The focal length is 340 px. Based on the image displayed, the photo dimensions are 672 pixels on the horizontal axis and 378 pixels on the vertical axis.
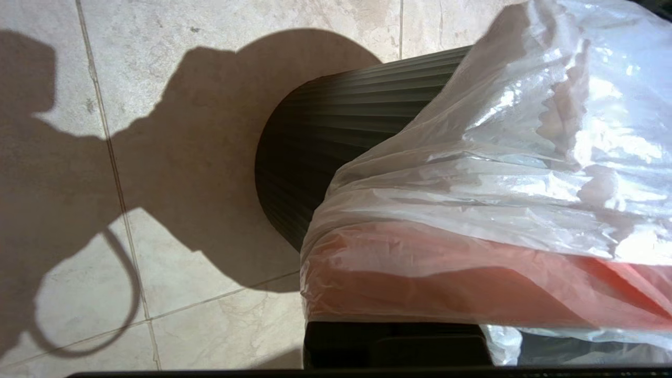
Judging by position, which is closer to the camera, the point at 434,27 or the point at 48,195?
the point at 48,195

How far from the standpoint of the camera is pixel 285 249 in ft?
1.24

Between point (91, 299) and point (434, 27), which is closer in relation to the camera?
point (91, 299)

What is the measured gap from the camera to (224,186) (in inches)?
13.00

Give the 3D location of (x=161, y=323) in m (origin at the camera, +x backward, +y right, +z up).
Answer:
(-0.326, -0.166, -0.126)

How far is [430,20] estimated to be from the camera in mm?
396

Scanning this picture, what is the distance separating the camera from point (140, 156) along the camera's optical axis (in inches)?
11.46

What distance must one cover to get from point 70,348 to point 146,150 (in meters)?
0.18

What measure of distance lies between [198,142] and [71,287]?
0.16 metres

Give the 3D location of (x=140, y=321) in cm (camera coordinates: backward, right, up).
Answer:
(-31.7, -18.2, -12.1)

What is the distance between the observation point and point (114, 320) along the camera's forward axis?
30.5cm

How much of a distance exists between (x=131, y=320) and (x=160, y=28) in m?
0.26

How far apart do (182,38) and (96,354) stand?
291 mm

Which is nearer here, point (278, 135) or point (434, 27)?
point (278, 135)

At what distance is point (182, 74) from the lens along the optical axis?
0.30 meters

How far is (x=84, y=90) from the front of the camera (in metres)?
0.27

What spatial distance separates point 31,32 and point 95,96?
55 mm

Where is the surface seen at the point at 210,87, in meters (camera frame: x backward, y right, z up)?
(-0.308, -0.112, 0.095)

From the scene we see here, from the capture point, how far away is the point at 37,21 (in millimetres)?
249

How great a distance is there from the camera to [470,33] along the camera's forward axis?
433mm

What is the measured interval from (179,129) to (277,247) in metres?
0.15
